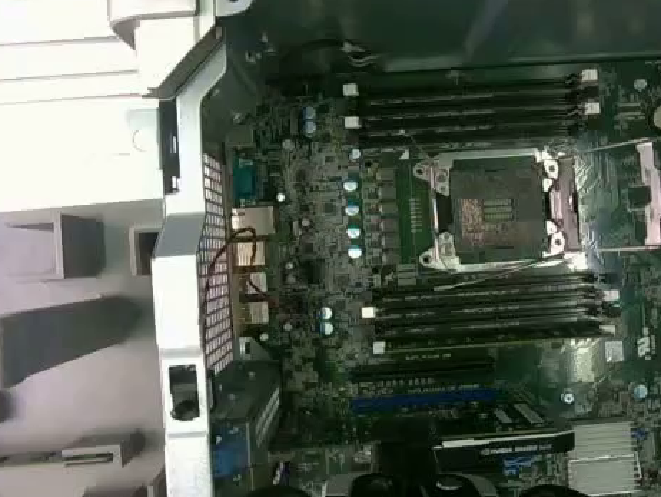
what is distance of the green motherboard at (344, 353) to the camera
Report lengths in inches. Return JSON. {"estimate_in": 14.2}
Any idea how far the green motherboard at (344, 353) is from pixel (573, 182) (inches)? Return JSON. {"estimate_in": 7.2}
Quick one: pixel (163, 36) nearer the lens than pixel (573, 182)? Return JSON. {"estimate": true}
